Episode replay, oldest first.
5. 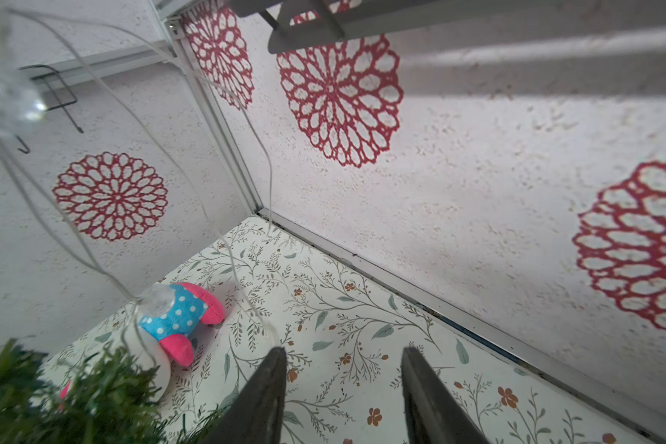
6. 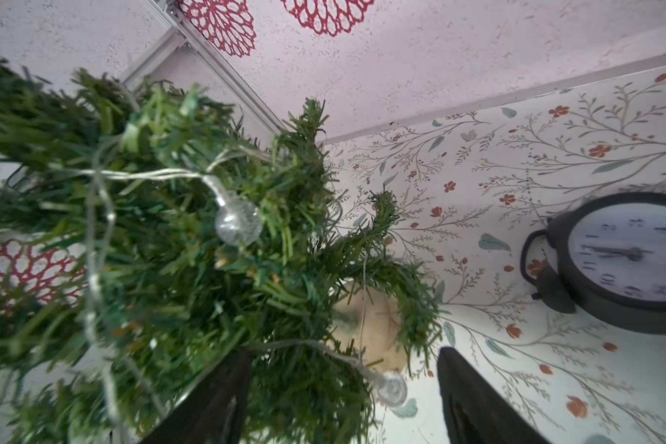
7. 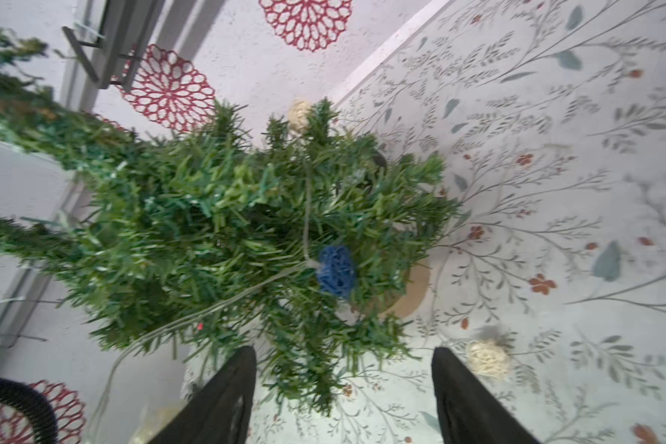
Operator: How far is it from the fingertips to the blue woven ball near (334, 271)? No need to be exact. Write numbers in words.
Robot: Eight centimetres
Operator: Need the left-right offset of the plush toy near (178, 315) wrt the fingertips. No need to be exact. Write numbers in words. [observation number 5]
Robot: Left twenty-five centimetres
